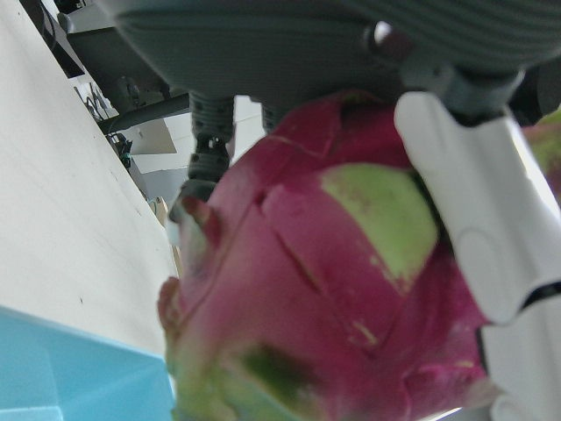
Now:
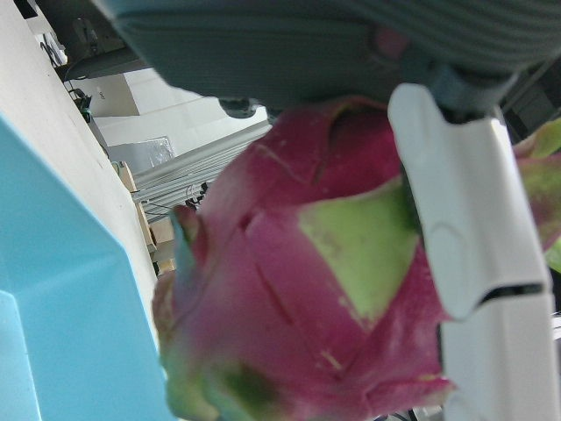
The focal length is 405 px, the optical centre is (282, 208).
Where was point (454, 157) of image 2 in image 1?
moved
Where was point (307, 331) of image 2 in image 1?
moved
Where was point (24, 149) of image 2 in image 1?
[77, 336]
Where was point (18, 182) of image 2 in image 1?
[70, 351]
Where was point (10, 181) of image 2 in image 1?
[63, 353]
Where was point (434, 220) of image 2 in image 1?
moved
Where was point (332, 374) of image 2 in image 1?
moved
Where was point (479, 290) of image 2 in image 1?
moved
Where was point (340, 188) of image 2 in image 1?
moved
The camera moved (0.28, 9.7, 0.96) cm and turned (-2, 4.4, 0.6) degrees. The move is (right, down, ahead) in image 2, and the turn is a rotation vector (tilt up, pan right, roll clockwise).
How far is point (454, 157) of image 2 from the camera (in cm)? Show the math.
Same point in image 1: it moved, so can't triangulate
Estimated depth ≈ 7.0 cm
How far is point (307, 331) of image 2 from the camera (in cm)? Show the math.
Same point in image 1: it moved, so can't triangulate
Estimated depth ≈ 9.2 cm
